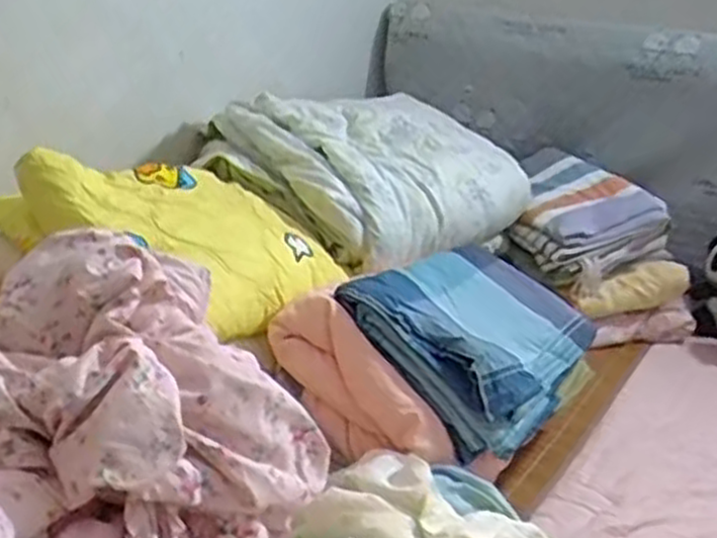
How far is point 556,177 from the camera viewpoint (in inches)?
66.21

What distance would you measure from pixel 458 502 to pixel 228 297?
36.7 cm

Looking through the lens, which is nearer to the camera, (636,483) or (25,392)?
(25,392)

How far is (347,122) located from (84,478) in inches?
39.75

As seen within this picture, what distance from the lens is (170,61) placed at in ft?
6.721

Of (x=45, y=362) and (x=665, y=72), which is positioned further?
(x=665, y=72)

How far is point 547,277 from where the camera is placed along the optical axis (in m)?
1.544

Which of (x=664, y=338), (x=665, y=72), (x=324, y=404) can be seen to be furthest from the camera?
(x=665, y=72)

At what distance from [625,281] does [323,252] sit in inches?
28.26

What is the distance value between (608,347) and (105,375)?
3.800 ft

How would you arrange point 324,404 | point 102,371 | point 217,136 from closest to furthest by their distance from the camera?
point 102,371, point 324,404, point 217,136

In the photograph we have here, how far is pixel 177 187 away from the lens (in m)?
1.117

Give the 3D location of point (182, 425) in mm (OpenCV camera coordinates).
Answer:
(-143, 127, 631)

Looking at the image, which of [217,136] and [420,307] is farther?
[217,136]

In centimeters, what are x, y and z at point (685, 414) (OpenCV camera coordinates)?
(54.7, 24.3, 134.5)

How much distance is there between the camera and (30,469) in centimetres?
60.4

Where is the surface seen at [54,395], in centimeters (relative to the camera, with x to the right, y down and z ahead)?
(-23.9, 10.0, 60.4)

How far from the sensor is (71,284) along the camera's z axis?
68.6 cm

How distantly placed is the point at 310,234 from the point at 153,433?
2.117 ft

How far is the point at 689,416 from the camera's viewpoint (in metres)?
1.339

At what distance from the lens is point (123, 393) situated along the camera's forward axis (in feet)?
1.959

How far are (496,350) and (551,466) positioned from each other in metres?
0.263

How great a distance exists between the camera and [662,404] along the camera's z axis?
136.4cm
